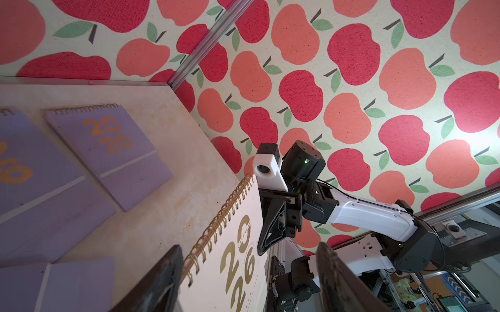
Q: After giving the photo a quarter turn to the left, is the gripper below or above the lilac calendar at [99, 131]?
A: Above
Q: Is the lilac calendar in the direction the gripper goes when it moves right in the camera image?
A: No
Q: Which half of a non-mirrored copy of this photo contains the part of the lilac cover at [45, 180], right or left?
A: Left
